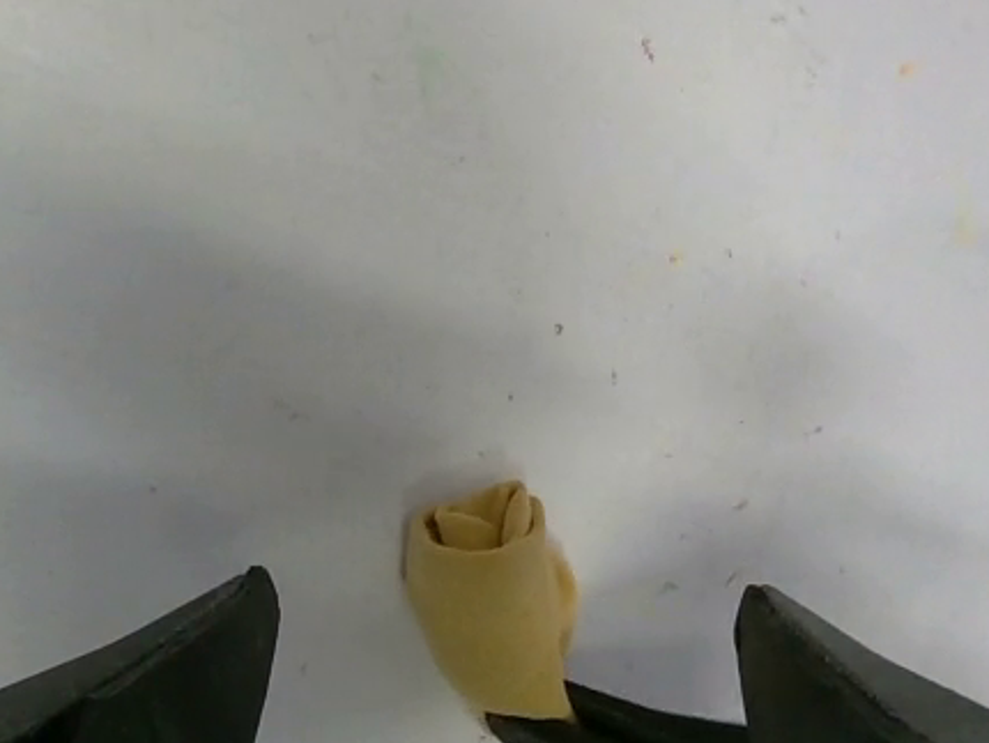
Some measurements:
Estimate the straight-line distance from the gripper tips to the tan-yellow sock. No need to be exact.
77 mm
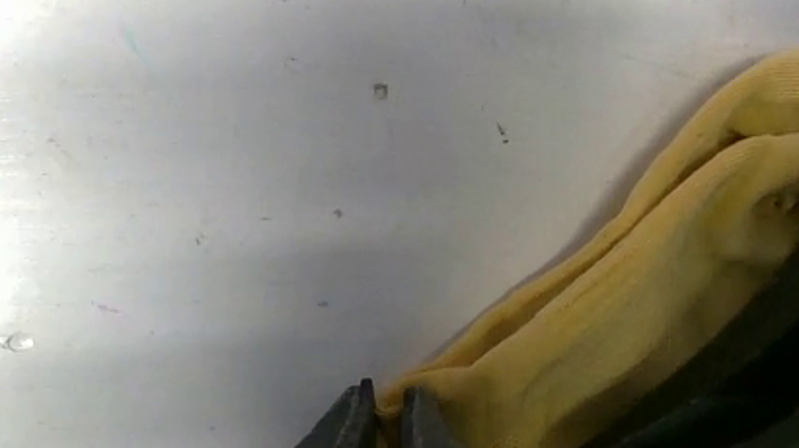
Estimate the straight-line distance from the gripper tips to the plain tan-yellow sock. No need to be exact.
36 mm
